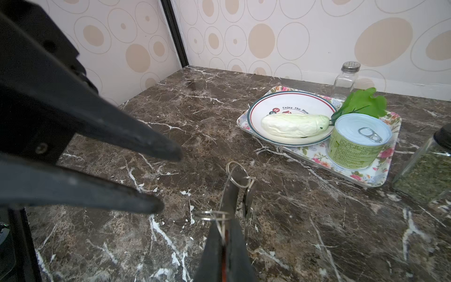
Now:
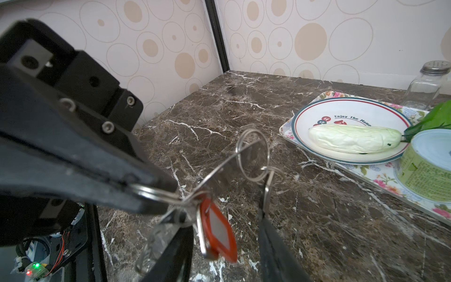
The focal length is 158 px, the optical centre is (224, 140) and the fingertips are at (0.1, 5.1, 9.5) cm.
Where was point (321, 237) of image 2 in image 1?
[273, 211]
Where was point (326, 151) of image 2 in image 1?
[276, 138]
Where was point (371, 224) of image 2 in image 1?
[310, 194]
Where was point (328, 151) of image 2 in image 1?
[277, 138]
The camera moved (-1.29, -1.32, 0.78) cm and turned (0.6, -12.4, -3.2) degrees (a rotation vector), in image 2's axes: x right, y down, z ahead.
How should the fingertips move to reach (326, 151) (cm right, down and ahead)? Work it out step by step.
Same point in image 1: (276, 138)
Lens distortion: small
Without the rotation = (276, 138) rotated by (-0.6, 12.4, 3.2) degrees = (317, 144)
Parallax in x = 317 - 326 = -9 px, too small to triangulate
Depth by eye: about 28.6 cm
Right of the camera = (x - centre x) * depth / focal length = (326 - 224) * 28.6 / 158 = 18.5 cm
Down from the camera = (y - centre y) * depth / focal length = (151 - 140) * 28.6 / 158 = 2.0 cm
Offset = (right, down, depth) - fingertips = (18.5, 2.0, 28.6) - (0.1, 5.1, 9.5) = (18.4, -3.1, 19.1) cm
Is that point where the fingertips would close? no
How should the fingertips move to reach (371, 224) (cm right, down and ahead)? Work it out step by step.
Same point in image 1: (310, 194)
Lens distortion: small, but non-square pixels can throw off triangulation
Depth by eye: about 22.0 cm
Right of the camera: about 20.5 cm
Down from the camera: about 11.0 cm
Offset = (right, down, depth) - fingertips = (20.5, 11.0, 22.0) - (0.1, 5.1, 9.5) = (20.4, 5.9, 12.5) cm
Is that point where the fingertips would close? no
